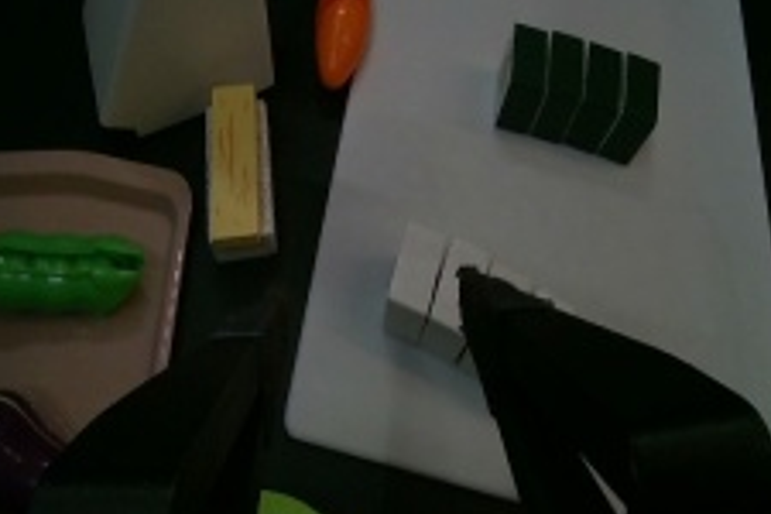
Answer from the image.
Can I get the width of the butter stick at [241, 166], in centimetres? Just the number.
3.5

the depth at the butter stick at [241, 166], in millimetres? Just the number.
311

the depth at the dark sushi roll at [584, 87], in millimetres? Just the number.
325

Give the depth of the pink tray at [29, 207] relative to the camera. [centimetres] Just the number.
33.3

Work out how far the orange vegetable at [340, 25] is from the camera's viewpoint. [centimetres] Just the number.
35.0

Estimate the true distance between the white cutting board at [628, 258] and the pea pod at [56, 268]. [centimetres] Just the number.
33.9

